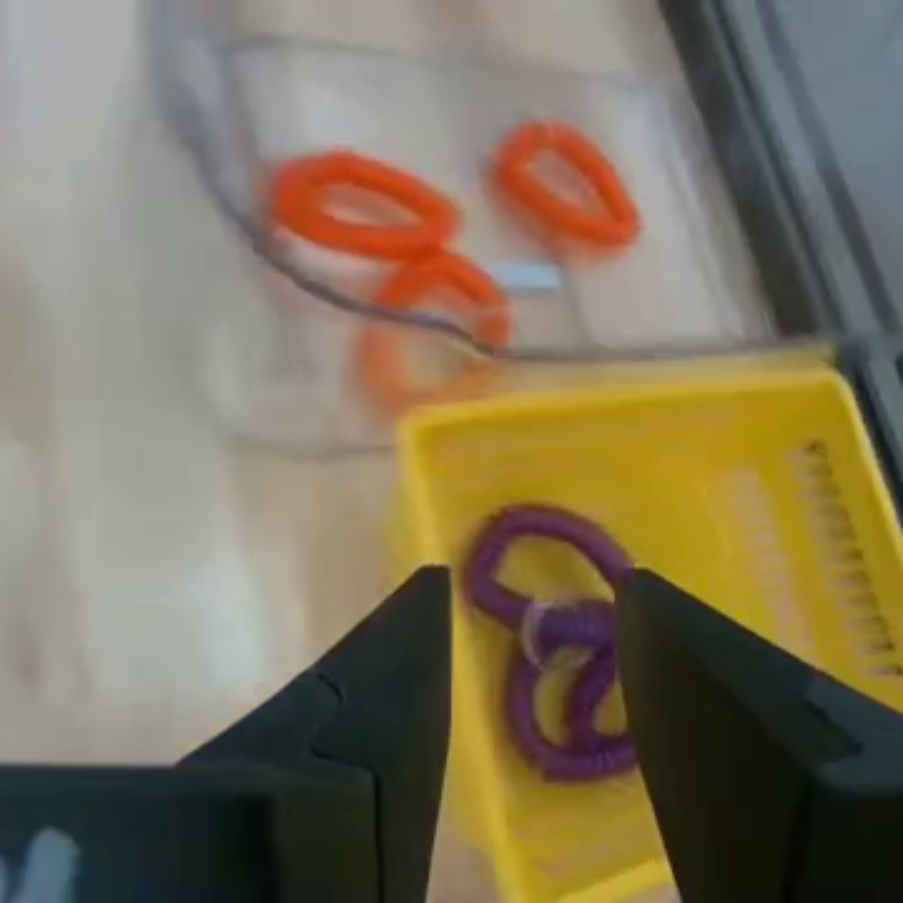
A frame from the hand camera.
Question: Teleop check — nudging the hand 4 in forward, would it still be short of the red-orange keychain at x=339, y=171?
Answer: yes

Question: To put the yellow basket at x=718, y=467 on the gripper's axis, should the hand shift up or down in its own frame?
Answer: down

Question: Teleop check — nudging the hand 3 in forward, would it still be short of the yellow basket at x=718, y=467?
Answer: yes

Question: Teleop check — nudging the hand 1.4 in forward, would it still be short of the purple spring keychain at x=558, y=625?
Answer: yes

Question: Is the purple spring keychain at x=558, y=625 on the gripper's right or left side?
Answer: right

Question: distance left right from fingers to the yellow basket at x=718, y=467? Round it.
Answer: 8 cm right

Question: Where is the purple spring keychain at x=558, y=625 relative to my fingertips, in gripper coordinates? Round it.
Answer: 2 cm right, then 6 cm down, then 9 cm forward

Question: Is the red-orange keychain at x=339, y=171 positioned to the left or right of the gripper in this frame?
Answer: left

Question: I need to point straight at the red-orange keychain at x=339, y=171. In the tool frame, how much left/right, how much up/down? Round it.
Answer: 5 cm left, then 5 cm up

